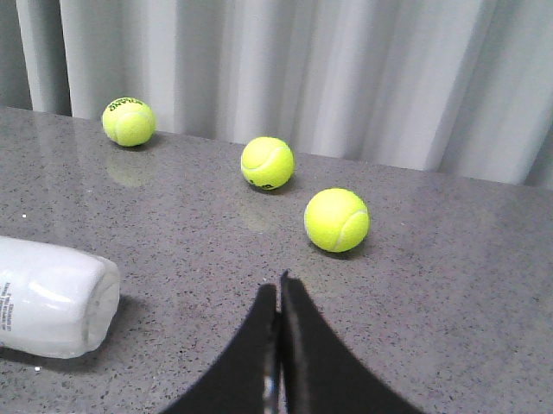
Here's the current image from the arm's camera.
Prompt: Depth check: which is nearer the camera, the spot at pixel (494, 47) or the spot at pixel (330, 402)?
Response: the spot at pixel (330, 402)

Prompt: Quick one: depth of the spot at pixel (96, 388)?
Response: about 28.9 cm

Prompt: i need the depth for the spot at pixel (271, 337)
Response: about 8.5 cm

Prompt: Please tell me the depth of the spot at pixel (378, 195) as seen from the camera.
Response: about 57.6 cm

